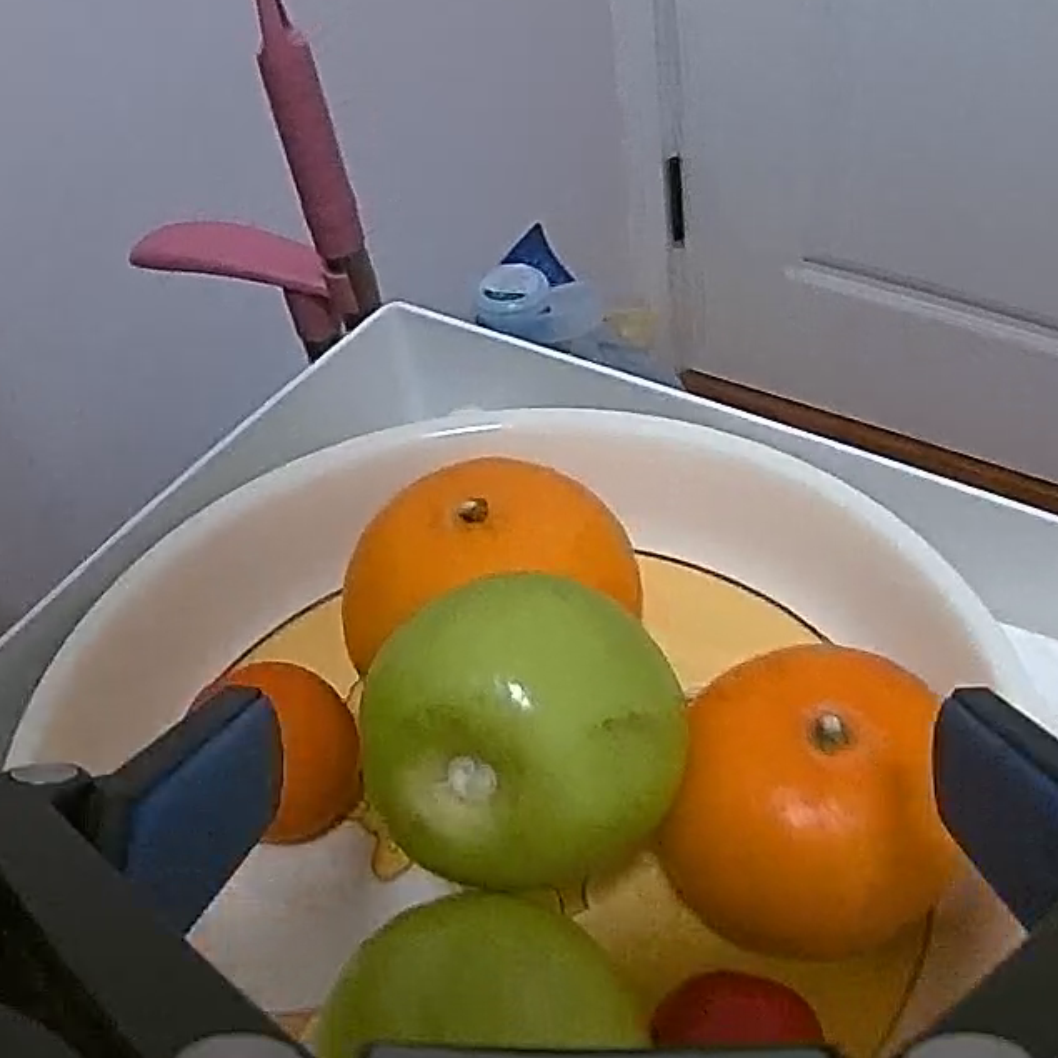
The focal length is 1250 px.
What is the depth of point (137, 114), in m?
0.80
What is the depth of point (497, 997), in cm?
16.4
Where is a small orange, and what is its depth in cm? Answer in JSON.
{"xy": [808, 843], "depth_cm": 19.8}
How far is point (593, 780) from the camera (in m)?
0.18
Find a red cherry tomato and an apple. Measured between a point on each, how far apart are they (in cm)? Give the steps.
Red cherry tomato: at (715, 1008), depth: about 18.6 cm
Apple: at (520, 708), depth: about 18.4 cm
Gap across the image: about 6.1 cm
Depth gap = 18.6 - 18.4 = 0.2 cm
Total distance = sqrt(gap across the image^2 + depth gap^2) = sqrt(6.1^2 + 0.2^2) = 6.1 cm
